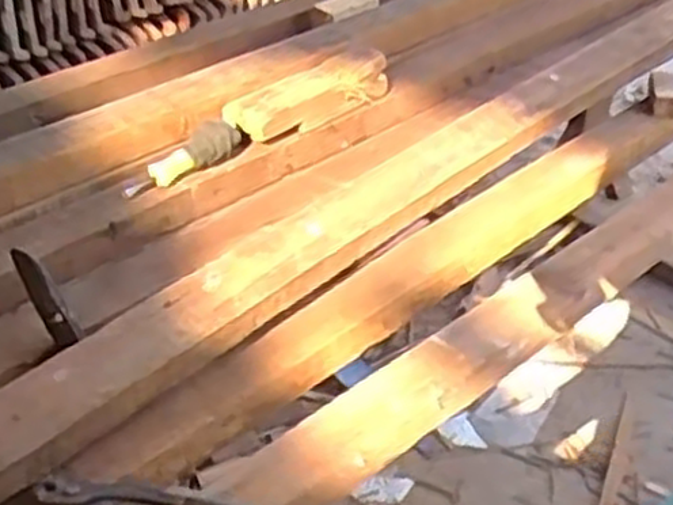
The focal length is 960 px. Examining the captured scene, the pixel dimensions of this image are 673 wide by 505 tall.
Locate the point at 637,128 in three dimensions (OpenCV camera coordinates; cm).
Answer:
(37.5, -15.5, 121.1)

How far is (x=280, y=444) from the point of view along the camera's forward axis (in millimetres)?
732

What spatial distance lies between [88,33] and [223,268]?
3.889ft

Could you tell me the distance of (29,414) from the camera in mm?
666

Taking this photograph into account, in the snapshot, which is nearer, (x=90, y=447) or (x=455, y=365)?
(x=90, y=447)

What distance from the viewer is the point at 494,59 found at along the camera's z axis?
50.31 inches

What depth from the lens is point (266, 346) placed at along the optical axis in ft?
2.718

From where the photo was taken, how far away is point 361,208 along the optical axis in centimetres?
89.4

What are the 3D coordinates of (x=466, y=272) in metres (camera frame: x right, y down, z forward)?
(0.132, 0.020, 0.979)

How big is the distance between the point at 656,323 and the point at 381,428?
157.9 cm

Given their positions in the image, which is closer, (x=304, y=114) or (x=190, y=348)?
(x=190, y=348)

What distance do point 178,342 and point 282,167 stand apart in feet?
1.056

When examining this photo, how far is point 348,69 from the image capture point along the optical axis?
3.513ft

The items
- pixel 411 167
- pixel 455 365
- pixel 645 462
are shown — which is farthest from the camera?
pixel 645 462

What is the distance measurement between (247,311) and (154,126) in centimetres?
26.4

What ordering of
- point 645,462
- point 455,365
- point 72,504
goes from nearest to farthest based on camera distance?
point 72,504, point 455,365, point 645,462

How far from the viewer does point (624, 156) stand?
3.831 feet

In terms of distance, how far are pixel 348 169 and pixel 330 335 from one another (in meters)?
0.285

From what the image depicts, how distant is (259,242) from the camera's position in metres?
0.833

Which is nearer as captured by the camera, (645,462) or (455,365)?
(455,365)

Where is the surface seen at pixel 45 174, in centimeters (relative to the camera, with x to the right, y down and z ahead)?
(-27.1, -7.3, 88.1)

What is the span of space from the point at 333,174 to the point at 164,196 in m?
0.225

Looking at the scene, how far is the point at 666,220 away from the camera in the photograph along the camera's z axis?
101.9cm
